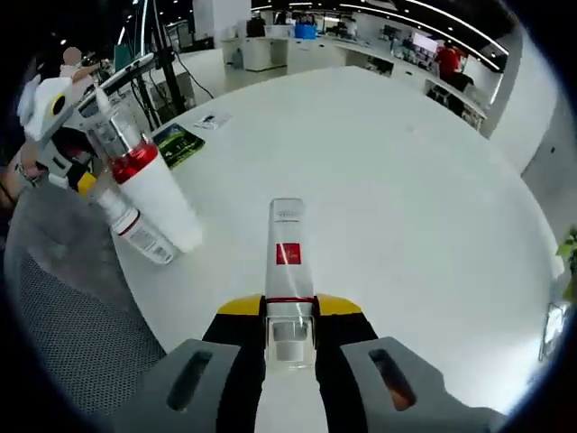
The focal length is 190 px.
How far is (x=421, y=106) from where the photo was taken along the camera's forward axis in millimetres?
487

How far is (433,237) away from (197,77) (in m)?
2.106

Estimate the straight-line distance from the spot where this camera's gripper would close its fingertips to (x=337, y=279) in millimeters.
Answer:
61

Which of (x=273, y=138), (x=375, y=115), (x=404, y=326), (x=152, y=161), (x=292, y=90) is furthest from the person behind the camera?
(x=292, y=90)

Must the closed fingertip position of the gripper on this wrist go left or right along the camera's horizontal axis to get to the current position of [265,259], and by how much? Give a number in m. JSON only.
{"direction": "left", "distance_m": 0.036}

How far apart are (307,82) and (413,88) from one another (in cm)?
183.8

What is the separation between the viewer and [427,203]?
23.4 cm

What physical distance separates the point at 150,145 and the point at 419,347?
297 millimetres

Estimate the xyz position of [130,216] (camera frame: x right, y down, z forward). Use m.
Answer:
(-0.120, 0.003, 0.106)

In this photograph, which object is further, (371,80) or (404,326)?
(371,80)

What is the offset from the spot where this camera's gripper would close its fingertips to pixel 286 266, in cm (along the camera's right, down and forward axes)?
(-1.4, -2.3, -1.6)

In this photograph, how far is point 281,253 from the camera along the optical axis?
0.117 meters

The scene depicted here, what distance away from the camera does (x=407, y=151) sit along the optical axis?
0.304 m

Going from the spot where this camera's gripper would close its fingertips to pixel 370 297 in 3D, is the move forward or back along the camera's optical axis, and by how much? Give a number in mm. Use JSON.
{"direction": "forward", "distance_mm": 37}

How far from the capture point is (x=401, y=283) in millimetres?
171

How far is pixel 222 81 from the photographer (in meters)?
1.604

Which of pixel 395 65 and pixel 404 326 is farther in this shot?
pixel 395 65

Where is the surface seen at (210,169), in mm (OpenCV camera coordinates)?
(-117, -65, 258)

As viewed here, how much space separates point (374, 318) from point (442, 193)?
0.243m

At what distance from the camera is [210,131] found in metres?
0.318

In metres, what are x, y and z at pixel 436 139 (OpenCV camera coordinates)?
(0.376, -0.190, 0.355)

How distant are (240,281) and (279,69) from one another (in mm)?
3849

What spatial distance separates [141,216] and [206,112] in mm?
360

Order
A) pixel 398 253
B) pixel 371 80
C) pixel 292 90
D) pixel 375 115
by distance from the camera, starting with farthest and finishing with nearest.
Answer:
pixel 371 80, pixel 292 90, pixel 375 115, pixel 398 253

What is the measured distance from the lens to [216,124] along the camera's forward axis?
1.083 ft

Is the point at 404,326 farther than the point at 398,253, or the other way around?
the point at 398,253

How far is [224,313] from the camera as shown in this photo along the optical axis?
8.1 cm
